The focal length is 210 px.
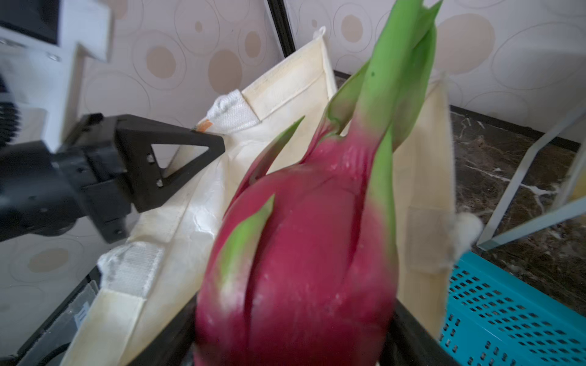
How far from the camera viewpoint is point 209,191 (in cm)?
21.3

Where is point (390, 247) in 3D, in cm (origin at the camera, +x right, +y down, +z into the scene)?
(3.4, 2.2, 7.2)

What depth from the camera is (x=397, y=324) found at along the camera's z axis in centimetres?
7.1

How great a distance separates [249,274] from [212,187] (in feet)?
0.548

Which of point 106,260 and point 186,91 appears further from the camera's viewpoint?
point 186,91

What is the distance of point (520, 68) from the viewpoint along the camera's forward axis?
1.145 feet

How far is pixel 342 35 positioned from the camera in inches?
20.25

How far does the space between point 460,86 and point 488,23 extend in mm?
114

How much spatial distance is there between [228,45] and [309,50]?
0.460 meters

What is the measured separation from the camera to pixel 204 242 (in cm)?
20.3

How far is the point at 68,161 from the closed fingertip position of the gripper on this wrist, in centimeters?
14.2

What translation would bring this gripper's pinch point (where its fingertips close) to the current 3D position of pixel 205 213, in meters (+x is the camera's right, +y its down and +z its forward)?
(-0.088, -0.020, 0.115)

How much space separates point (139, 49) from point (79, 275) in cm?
51.1

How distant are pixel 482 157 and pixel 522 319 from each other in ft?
0.854

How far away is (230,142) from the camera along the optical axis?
0.697 feet

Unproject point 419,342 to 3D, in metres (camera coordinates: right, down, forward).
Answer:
(0.039, 0.046, 0.062)

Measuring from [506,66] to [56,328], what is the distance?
41.35 inches

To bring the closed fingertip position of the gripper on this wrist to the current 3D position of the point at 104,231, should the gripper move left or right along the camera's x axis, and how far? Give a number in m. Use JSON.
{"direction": "left", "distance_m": 0.126}

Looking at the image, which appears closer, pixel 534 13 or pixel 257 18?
pixel 534 13

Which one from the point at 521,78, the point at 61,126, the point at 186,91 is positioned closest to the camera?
the point at 61,126

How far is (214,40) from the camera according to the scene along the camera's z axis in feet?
1.606

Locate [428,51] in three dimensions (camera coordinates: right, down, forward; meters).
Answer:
(0.059, -0.053, 0.088)

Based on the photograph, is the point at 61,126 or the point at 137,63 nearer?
the point at 61,126

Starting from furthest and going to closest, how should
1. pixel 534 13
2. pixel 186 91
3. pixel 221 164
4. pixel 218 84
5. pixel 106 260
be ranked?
pixel 218 84
pixel 186 91
pixel 534 13
pixel 221 164
pixel 106 260

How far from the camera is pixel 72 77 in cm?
12.3

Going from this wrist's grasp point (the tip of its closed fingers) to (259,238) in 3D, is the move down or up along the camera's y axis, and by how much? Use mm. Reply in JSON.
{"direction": "up", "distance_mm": 33}

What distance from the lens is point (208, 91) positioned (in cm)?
53.2
